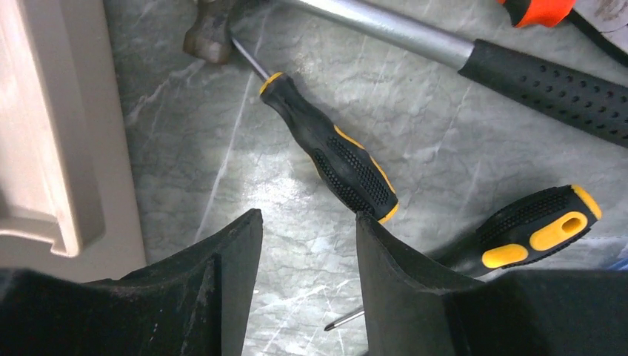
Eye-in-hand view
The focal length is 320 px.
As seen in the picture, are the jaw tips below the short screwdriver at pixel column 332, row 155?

Yes.

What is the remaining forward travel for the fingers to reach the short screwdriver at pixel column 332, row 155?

1.7cm from the fingertips.

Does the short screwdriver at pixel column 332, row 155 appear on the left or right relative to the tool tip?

Should be right.

